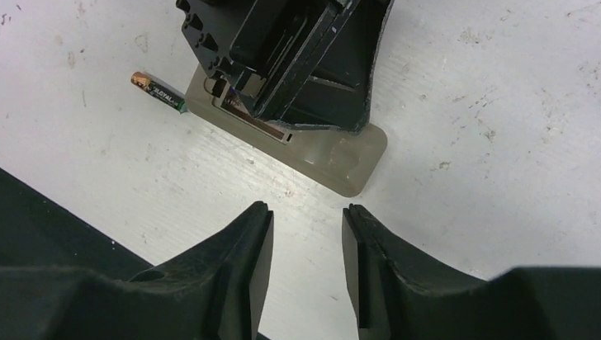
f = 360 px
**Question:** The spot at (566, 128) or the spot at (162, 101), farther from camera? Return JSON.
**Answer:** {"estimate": "spot at (162, 101)"}

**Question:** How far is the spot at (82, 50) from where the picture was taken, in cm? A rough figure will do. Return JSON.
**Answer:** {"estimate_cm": 27}

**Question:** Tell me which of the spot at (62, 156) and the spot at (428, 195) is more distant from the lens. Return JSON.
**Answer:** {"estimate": "spot at (62, 156)"}

